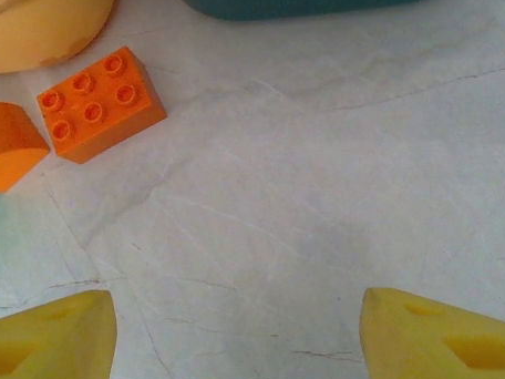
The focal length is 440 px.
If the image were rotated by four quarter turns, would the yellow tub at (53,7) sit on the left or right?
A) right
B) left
B)

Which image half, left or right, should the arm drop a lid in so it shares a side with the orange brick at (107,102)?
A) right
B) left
B)

